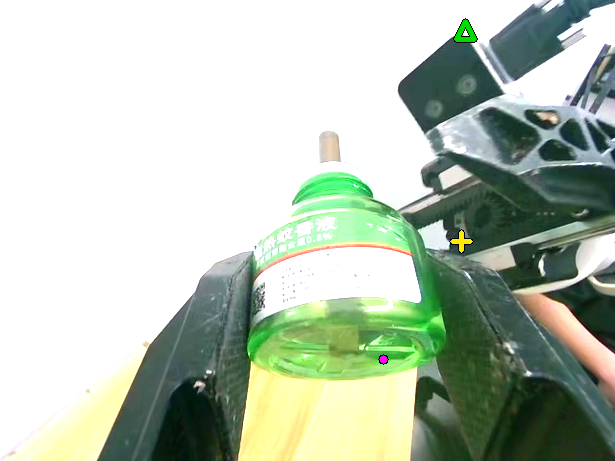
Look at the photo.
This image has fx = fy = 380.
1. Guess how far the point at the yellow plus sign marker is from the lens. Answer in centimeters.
The point at the yellow plus sign marker lies at roughly 14.3 cm from the camera.
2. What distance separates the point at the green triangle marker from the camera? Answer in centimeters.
Measured from the camera, the point at the green triangle marker is 14.8 cm away.
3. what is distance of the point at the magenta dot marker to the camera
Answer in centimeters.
From the lens, the point at the magenta dot marker is about 8.7 cm away.
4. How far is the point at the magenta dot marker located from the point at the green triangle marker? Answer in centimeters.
A straight line from the point at the magenta dot marker to the point at the green triangle marker would be 13.1 cm long.
